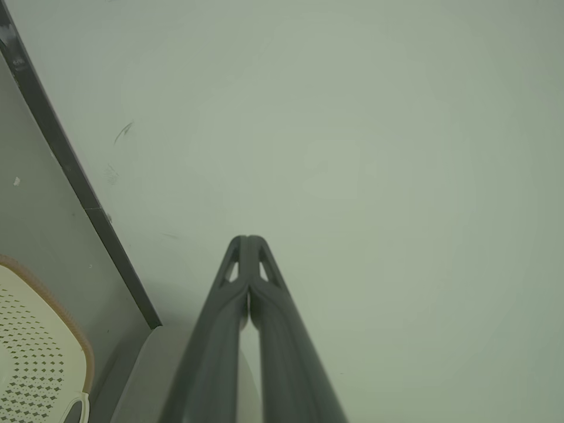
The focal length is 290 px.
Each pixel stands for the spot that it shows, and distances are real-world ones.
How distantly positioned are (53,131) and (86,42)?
190mm

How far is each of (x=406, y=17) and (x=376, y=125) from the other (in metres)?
0.16

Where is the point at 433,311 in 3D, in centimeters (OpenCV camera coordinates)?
(36.3, 24.1, 72.2)

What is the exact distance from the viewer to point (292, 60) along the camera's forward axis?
44.2cm

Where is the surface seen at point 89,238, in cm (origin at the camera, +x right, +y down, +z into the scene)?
(-44.0, 6.3, 60.9)

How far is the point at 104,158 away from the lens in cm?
53.2

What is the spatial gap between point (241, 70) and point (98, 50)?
0.24m

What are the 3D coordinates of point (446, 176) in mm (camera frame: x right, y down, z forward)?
(293, -62, 535)

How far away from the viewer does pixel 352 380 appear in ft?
3.04

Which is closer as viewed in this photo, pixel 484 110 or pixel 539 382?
pixel 484 110

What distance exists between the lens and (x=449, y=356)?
2.707 feet

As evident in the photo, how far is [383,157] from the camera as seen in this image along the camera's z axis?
52.6 centimetres

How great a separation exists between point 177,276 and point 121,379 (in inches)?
9.67

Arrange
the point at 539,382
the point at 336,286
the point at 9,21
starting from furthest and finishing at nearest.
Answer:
the point at 539,382 > the point at 336,286 > the point at 9,21

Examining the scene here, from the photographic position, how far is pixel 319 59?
1.449ft

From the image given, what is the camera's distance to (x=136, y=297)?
2.503ft

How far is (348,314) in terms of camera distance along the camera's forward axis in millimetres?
758

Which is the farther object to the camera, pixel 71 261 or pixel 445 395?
pixel 445 395

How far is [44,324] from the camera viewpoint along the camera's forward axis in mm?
364

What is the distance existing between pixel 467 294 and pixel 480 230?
18.3 cm

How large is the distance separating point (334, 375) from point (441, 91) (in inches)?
32.88

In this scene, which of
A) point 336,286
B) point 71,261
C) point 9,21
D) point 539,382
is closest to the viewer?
point 9,21

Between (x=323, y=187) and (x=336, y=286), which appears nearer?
(x=323, y=187)
